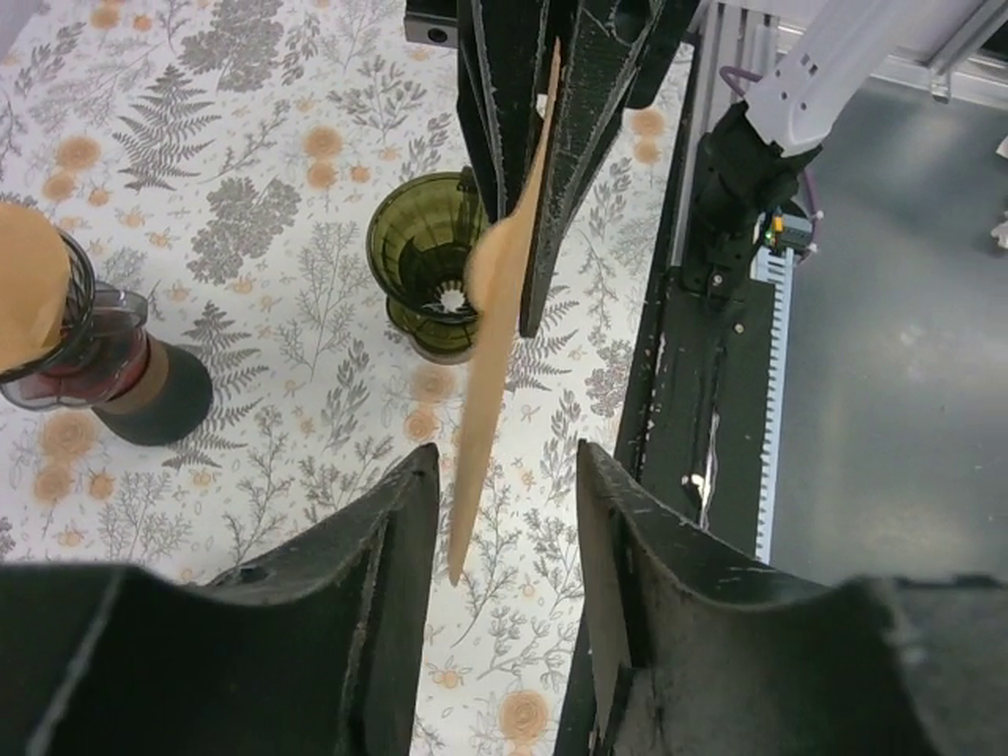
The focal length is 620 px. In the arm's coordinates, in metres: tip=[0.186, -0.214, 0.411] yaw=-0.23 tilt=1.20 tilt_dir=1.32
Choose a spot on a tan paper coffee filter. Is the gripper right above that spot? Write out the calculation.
Tan paper coffee filter: pixel (33, 252)
Going straight down, the gripper lands at: (485, 557)
Gap right in the picture ≈ -0.256 m
Gap up in the picture ≈ 0.150 m
Picture right, in the arm's axes = (cos(yaw), sin(yaw)) = (cos(-0.23), sin(-0.23)) = (0.974, -0.228)
Picture up, in the arm's axes = (-sin(yaw), cos(yaw)) = (0.228, 0.974)
Move = gap right × picture right + gap up × picture up = -0.256 × (0.974, -0.228) + 0.150 × (0.228, 0.974) = (-0.215, 0.204) m
New position = tip + move = (0.186, -0.214) + (-0.215, 0.204) = (-0.029, -0.010) m
Distance to move = √((-0.215)² + 0.204²) = 0.296 m
Lined up (within 0.02 m)? 0.296 ≥ 0.02, so no
